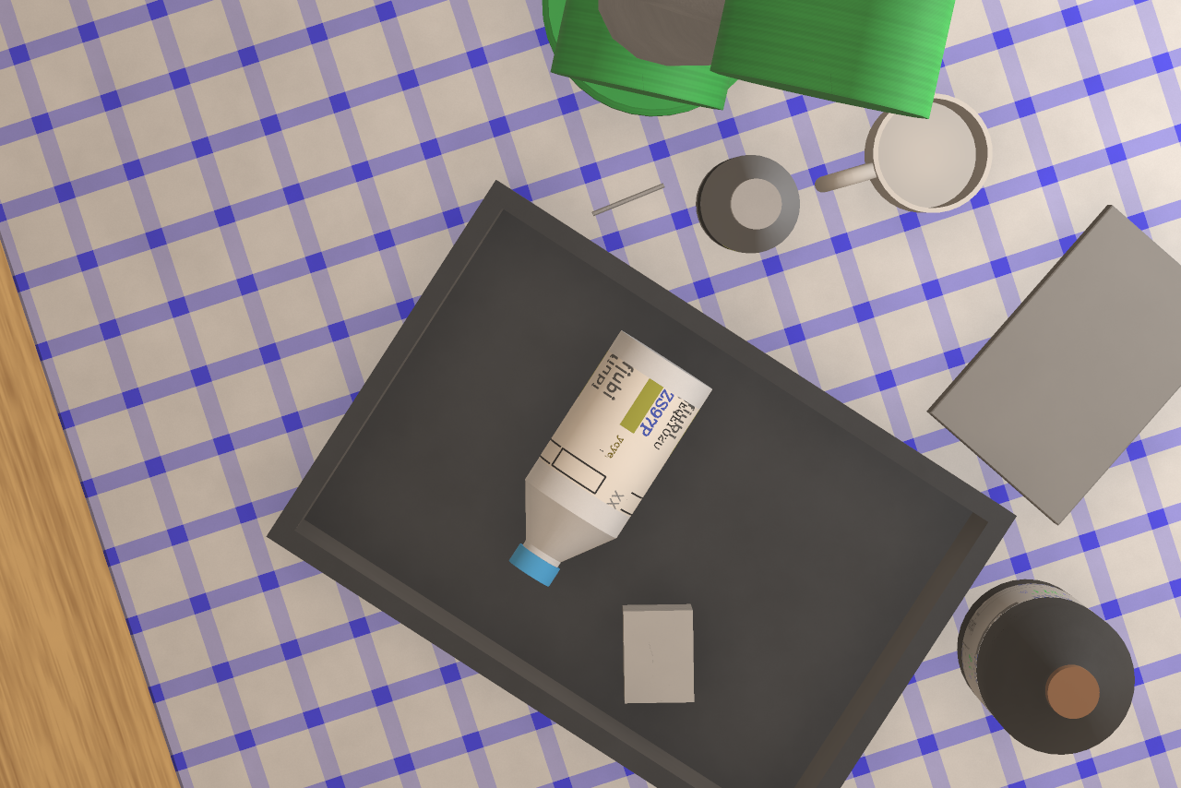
how far is the bottle at x=747, y=204 from the surface at x=716, y=534 in real life
In feet, please. A rough figure will do. Reply in plain English. The surface at x=716, y=534 and the bottle at x=747, y=204 sit about 1 foot from each other.
I'd like the distance from the camera to the surface at x=1130, y=770. In feet, please. A rough figure will do. Reply in plain English. The estimated depth of the surface at x=1130, y=770 from the camera is 11 feet.
how far away is the block at x=658, y=653 from the mug at x=923, y=158
In feet, please. A rough figure will do. Reply in plain English. Taking depth into account, the mug at x=923, y=158 and the block at x=658, y=653 are 1 foot apart.
Distance of the mug at x=923, y=158 from the lens (feet)? A rough figure will do. Reply in plain English. The mug at x=923, y=158 is at a depth of 11 feet.
